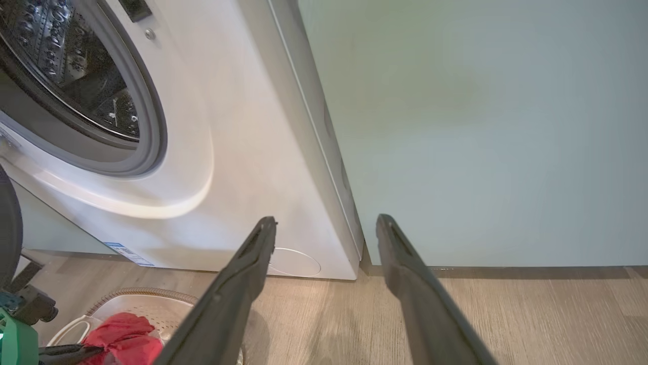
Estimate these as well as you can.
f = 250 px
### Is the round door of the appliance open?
Yes, the round door is open.

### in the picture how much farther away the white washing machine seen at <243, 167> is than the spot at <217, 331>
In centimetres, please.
roughly 22cm

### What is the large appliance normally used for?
Washing clothes

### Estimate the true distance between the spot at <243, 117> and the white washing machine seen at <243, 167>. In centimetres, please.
roughly 7cm

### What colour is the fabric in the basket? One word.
Red

